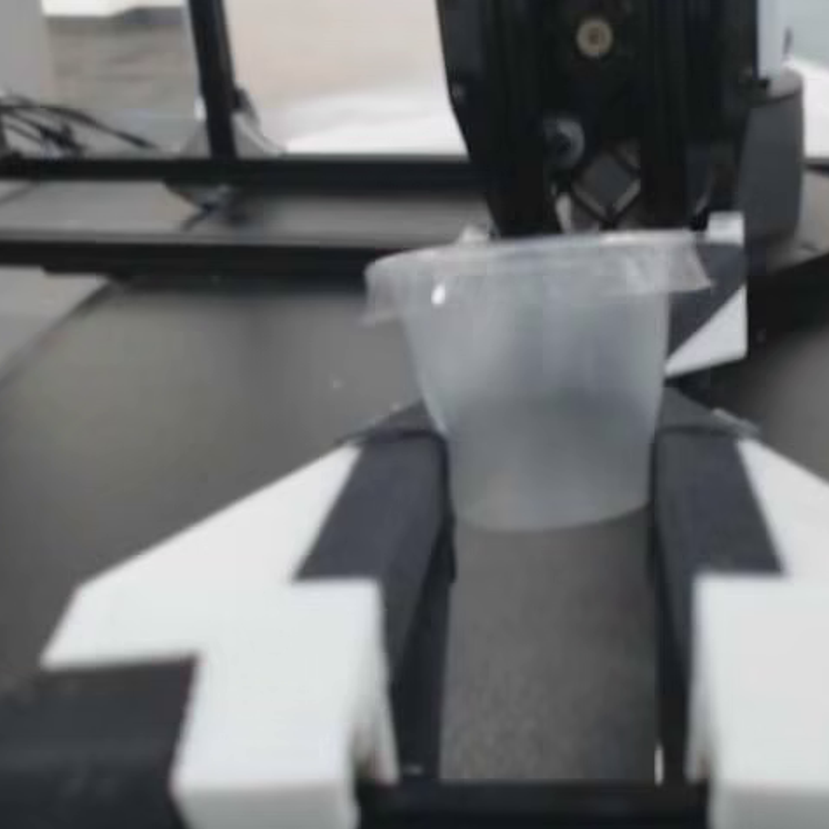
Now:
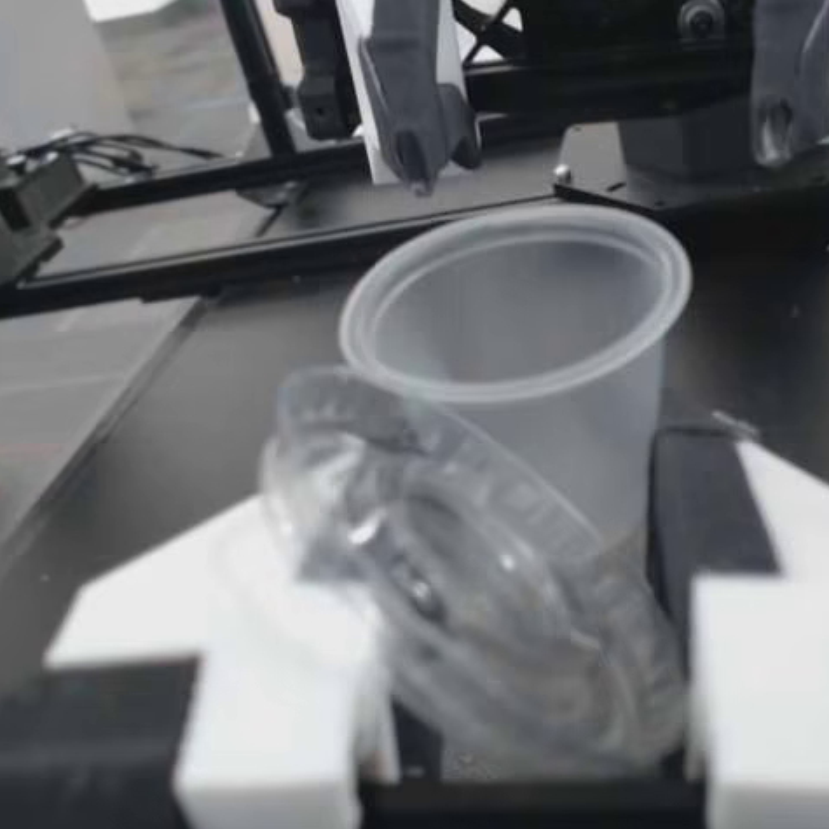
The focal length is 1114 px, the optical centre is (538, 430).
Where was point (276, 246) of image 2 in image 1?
[208, 242]
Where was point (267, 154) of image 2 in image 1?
[206, 153]
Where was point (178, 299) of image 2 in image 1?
[85, 277]
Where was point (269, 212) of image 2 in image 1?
[198, 210]
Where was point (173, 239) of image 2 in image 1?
[92, 219]
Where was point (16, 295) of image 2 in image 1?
out of view
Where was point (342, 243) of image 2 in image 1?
[271, 251]
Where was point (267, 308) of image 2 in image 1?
[181, 301]
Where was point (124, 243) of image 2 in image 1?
[38, 214]
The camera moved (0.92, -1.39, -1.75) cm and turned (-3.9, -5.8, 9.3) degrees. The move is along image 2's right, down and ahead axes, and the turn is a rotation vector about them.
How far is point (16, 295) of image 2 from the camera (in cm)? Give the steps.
In image 1: out of view, so can't triangulate
Depth ≈ 71.8 cm
